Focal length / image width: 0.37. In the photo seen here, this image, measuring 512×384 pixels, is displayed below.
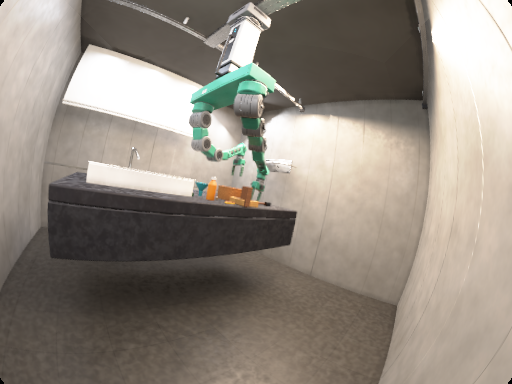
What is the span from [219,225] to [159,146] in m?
2.004

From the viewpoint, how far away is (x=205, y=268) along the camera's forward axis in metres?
1.993

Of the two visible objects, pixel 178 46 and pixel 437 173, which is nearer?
pixel 437 173

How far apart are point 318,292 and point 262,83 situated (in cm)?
202.1

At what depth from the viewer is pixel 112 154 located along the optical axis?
80.01 inches

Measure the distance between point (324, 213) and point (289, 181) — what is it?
0.713 m

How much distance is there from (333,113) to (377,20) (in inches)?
61.08

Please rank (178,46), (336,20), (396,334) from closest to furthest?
1. (396,334)
2. (336,20)
3. (178,46)

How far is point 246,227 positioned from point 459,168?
4.490 ft

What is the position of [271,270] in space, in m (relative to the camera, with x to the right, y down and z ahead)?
(0.199, 1.008, 2.304)

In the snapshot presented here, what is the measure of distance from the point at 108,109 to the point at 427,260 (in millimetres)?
3367

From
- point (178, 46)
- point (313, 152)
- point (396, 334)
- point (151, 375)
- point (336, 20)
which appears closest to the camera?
point (151, 375)

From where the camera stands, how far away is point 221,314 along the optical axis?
4.039ft

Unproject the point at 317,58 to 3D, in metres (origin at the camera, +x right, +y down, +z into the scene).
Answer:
(0.620, -1.346, 1.527)

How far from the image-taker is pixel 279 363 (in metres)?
0.799

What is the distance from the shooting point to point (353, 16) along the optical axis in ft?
2.822

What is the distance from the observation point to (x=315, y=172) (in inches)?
96.45

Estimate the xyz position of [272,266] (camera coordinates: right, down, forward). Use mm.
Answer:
(224, 1011, 2450)

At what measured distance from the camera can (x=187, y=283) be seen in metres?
1.571

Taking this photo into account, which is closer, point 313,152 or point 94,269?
point 94,269

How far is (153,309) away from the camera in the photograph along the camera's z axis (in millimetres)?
1053

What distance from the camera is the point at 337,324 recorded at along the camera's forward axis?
1.227 meters

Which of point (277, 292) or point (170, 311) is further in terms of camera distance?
point (277, 292)
